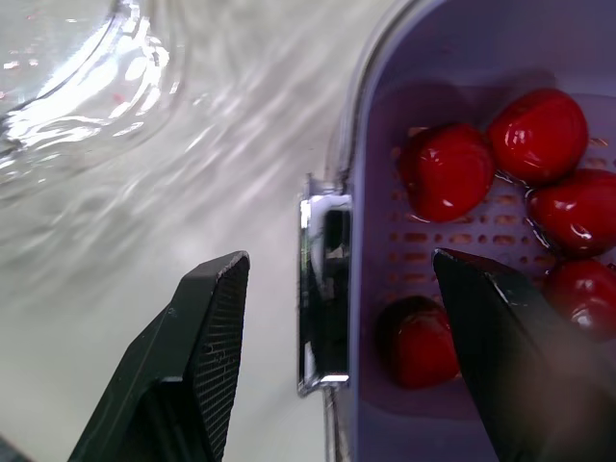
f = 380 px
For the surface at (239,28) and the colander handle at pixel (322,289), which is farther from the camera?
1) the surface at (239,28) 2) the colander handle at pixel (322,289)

1

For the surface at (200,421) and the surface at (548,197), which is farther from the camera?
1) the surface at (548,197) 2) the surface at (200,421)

1

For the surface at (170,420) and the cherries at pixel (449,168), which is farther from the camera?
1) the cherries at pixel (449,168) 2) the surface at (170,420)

1

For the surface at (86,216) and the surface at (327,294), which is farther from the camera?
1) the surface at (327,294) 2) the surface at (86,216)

2

